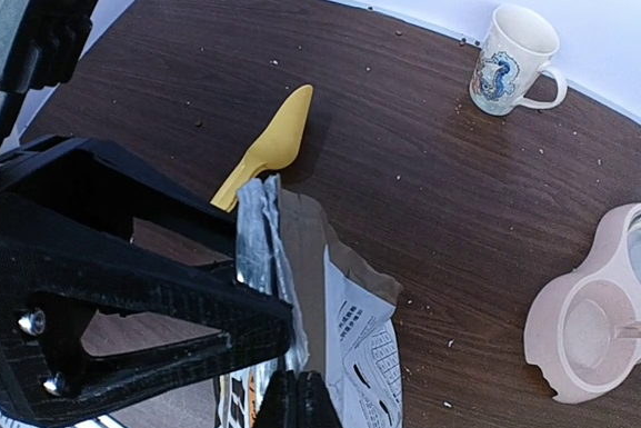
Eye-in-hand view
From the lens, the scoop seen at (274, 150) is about 42.7 centimeters away.
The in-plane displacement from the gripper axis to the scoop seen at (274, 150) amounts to 2.1 centimeters to the left and 4.9 centimeters down.
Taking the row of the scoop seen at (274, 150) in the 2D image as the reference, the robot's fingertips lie below it.
